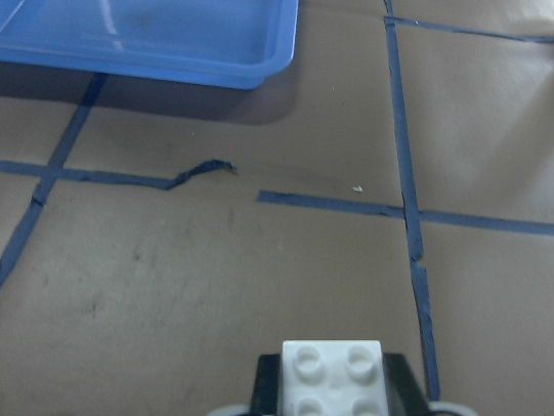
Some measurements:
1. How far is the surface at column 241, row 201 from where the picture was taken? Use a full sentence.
The surface at column 241, row 201 appears at a camera distance of 315 millimeters.
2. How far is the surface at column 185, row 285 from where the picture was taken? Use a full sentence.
The surface at column 185, row 285 appears at a camera distance of 274 millimeters.
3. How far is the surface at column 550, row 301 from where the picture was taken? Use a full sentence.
The surface at column 550, row 301 appears at a camera distance of 283 millimeters.
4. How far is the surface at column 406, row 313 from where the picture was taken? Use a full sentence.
The surface at column 406, row 313 appears at a camera distance of 272 millimeters.
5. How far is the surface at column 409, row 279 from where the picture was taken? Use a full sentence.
The surface at column 409, row 279 appears at a camera distance of 287 millimeters.
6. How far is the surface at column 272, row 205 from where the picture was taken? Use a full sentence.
The surface at column 272, row 205 appears at a camera distance of 315 millimeters.
